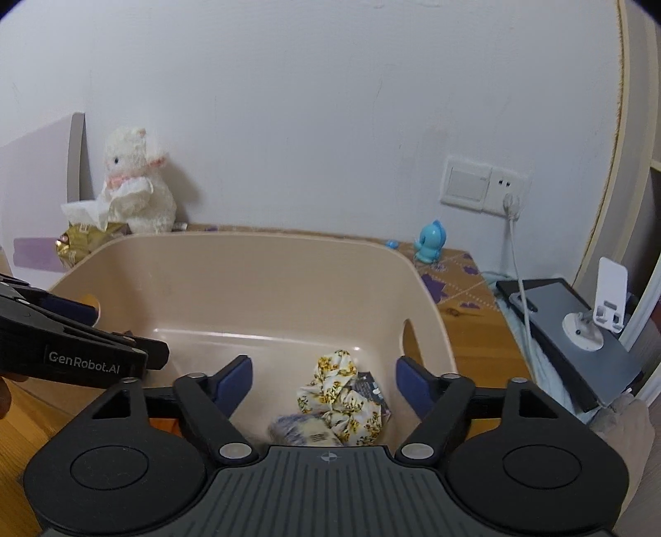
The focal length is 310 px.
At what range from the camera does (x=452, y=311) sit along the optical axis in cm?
39.5

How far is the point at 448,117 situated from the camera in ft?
1.451

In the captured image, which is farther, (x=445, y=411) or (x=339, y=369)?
(x=339, y=369)

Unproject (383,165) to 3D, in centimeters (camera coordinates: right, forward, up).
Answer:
(9.0, 50.4, 21.5)

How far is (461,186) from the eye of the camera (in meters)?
0.503

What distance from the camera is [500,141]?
450mm

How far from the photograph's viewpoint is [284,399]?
0.260 metres

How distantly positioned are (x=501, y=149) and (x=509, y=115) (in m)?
0.069

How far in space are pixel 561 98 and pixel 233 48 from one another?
610mm

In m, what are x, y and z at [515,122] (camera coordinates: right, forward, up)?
(0.332, 0.424, 0.298)

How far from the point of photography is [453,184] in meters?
0.505

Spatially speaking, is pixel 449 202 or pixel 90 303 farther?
pixel 449 202

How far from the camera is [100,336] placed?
0.112 metres

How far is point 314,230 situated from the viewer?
1.918 ft

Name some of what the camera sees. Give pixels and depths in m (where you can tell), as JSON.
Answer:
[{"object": "blue-and-white tissue pack", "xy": [306, 432]}, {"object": "beige plastic basket", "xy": [256, 264], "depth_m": 0.281}, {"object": "floral scrunchie", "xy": [343, 397], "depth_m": 0.225}, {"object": "phone stand", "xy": [595, 318], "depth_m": 0.342}]

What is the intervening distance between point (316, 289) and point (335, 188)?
1.001ft

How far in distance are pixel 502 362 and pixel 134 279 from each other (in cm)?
42.4
